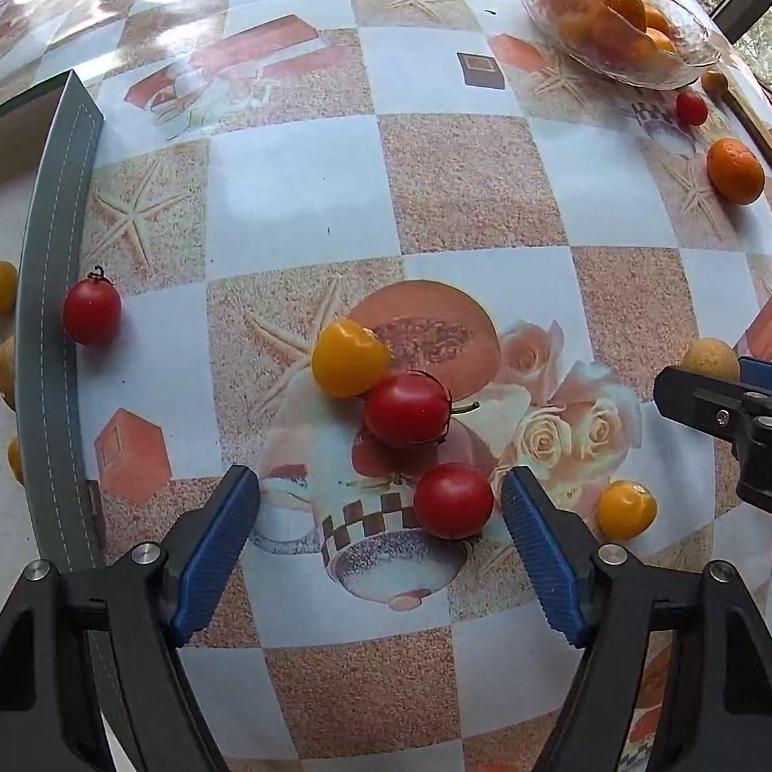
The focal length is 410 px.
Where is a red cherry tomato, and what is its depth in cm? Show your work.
Pixel: (454, 501)
Opposite edges: (413, 501), (494, 501)
Size in pixels = 494 - 413 = 81 px
Physical size ≈ 2.3 cm
Distance = focal length × physical size / size in pixels = 410 × 2.3 / 81 = 11.6 cm
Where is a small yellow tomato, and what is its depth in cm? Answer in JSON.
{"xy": [626, 509], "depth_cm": 11.2}
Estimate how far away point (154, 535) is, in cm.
11.4
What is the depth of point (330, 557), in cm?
11.9
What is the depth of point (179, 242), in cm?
12.8
